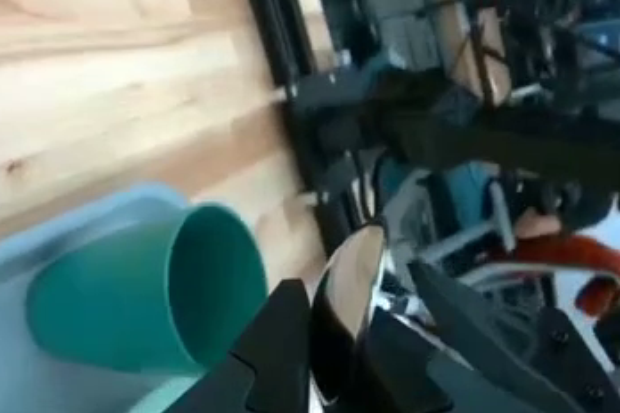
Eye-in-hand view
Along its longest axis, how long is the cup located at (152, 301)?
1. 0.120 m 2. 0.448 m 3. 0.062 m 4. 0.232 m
1.
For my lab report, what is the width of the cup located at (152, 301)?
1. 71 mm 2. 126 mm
1.
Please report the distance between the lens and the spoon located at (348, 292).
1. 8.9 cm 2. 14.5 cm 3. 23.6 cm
1.
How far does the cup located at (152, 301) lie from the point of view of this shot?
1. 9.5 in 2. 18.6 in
1.
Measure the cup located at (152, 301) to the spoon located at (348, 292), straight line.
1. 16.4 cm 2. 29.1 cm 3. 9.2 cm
1.
